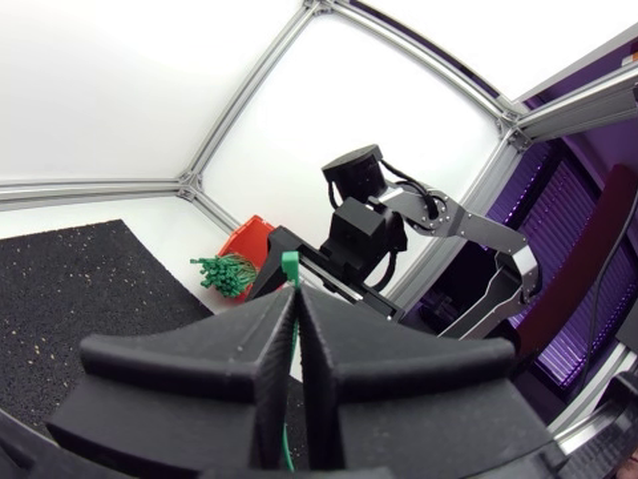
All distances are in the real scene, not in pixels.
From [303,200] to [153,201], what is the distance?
0.424 meters

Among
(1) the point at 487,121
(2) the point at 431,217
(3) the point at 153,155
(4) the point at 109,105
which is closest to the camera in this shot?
(2) the point at 431,217

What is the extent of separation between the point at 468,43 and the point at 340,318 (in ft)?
2.552

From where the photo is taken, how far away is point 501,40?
461 millimetres

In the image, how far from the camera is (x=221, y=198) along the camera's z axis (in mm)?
901

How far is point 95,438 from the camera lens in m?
0.024

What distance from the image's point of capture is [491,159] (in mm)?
721

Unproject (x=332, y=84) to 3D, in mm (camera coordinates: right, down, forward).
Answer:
(46, -441, 783)

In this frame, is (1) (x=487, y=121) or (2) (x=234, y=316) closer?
(2) (x=234, y=316)

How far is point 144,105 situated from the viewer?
539 mm

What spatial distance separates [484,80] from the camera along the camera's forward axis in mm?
651

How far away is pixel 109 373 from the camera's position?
0.036m

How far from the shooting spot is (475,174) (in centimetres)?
76.4

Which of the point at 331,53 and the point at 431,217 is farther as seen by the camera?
the point at 331,53

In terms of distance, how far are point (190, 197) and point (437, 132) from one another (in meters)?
0.761

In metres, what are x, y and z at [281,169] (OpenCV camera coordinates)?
(-0.109, -0.202, 0.854)

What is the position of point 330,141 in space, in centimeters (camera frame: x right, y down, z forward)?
(3.4, -27.3, 81.6)

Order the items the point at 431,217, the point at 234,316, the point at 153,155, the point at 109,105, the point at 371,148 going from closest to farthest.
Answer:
1. the point at 234,316
2. the point at 371,148
3. the point at 431,217
4. the point at 109,105
5. the point at 153,155

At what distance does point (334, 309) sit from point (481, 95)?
0.879 metres

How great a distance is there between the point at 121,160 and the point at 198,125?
26.1 centimetres

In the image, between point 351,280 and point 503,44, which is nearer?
point 351,280

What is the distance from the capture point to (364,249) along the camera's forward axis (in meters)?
0.277

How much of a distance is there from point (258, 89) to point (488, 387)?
93.6 centimetres
